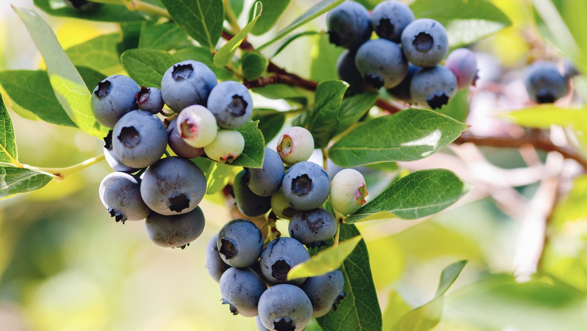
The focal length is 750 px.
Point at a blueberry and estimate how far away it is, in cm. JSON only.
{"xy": [173, 186], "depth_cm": 17.9}
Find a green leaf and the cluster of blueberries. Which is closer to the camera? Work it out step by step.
Green leaf: at (396, 138), depth ≈ 21.6 cm
Cluster of blueberries: at (151, 140), depth ≈ 17.6 cm
Compare the depths: 17.6 < 21.6
Closer: cluster of blueberries
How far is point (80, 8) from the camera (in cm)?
24.8
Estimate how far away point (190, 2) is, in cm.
22.6
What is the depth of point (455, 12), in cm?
26.8
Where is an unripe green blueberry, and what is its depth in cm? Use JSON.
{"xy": [347, 192], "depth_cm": 19.9}
